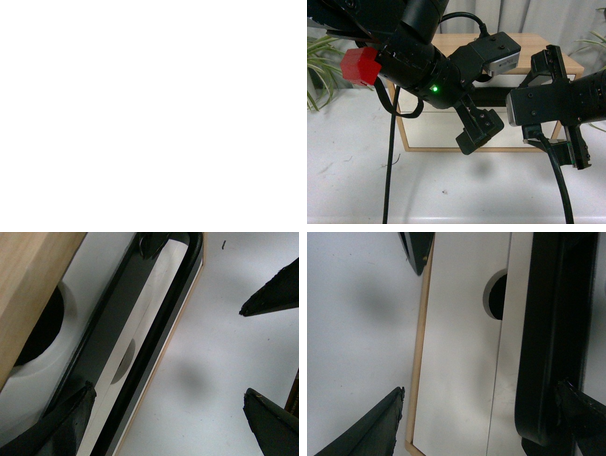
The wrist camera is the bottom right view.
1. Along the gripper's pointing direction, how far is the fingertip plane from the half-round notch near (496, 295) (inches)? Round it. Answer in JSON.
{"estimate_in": 3}
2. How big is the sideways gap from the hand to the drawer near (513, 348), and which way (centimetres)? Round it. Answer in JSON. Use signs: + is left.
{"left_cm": -3}
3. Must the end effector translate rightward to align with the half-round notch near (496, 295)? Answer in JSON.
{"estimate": true}
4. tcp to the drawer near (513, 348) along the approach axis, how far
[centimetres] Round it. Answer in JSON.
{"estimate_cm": 4}
